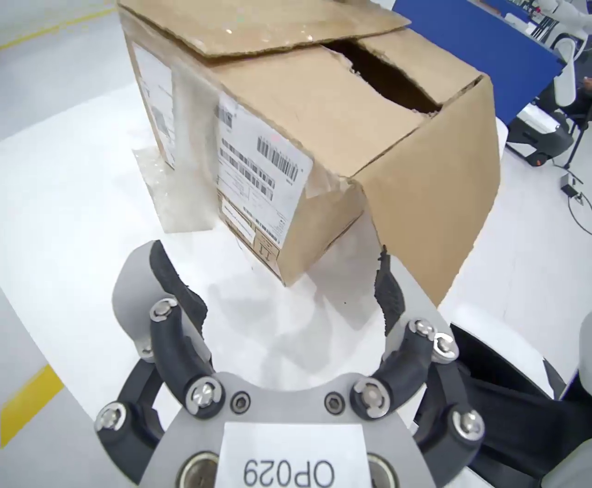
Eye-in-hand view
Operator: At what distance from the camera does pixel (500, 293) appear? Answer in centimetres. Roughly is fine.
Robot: 114 centimetres.
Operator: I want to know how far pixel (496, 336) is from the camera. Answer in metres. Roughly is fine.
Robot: The camera is 0.65 metres from pixel (496, 336).
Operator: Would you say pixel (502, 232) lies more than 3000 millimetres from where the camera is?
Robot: no
